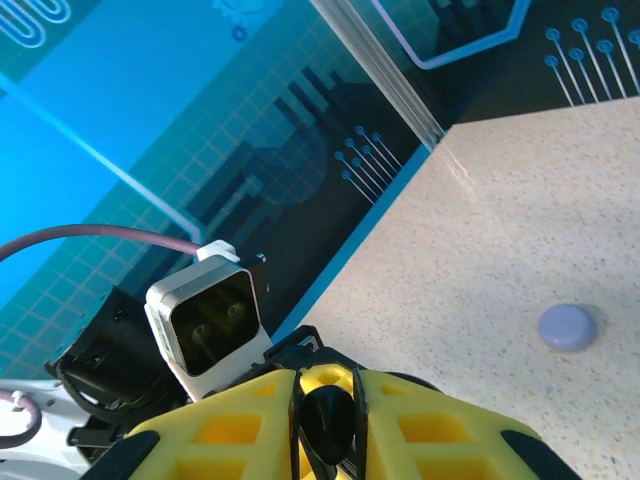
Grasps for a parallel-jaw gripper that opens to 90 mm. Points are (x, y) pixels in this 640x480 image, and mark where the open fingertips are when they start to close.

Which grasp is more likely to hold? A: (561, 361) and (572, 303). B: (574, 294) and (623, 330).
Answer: A

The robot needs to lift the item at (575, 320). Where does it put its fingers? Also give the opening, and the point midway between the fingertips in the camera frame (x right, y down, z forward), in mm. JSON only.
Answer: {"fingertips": [[536, 347], [602, 313]], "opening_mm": 69, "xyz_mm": [247, 87, 388]}

